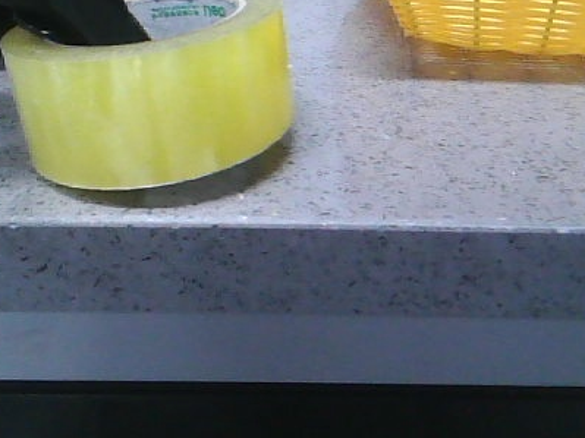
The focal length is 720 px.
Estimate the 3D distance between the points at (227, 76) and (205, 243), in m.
0.059
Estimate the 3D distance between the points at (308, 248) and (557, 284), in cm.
9.0
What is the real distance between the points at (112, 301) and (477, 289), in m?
0.133
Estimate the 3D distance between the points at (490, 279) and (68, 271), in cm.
15.1
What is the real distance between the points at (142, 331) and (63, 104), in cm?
10.5
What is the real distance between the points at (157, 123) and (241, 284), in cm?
6.6
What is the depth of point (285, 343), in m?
0.296
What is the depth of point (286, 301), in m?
0.263
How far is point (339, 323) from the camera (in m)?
0.292
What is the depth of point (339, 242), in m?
0.253
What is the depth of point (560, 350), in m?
0.295
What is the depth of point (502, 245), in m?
0.252
